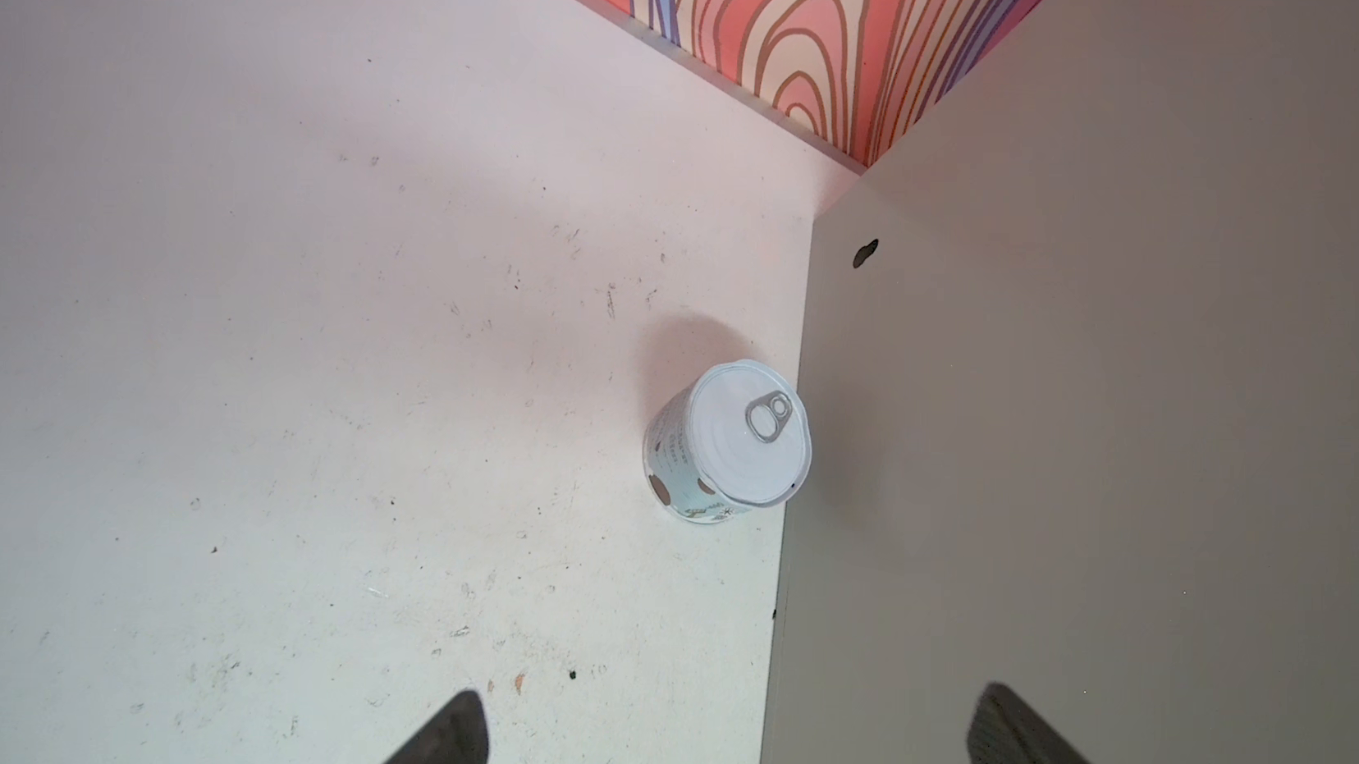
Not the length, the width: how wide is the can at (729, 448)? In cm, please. 9.3
